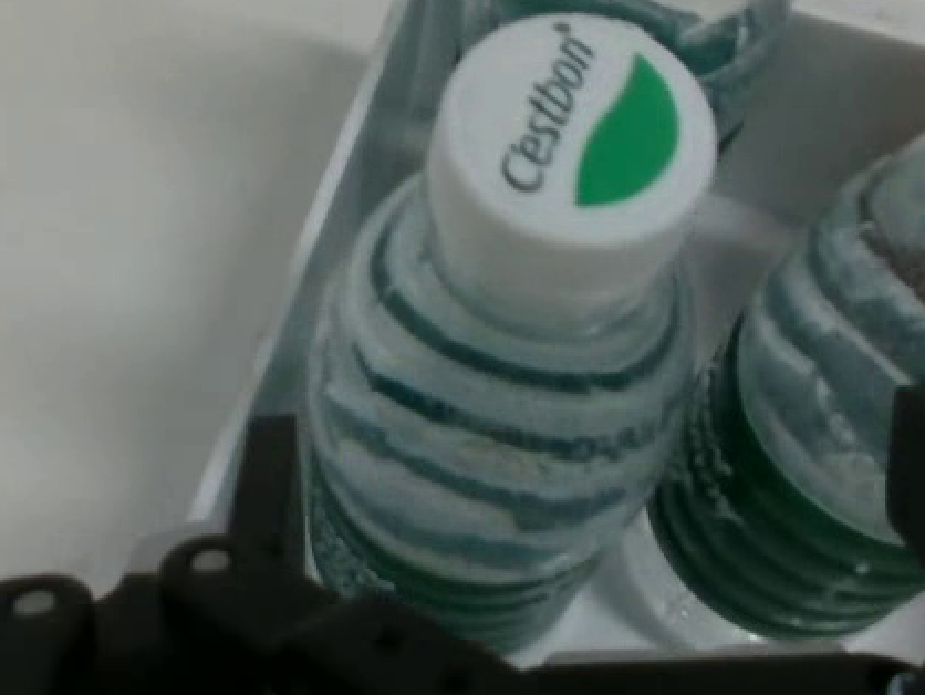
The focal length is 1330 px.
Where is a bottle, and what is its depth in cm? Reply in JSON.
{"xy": [565, 178], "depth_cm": 14.5}
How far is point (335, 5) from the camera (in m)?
0.40
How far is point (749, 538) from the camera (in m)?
0.24
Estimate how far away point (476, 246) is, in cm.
15.1
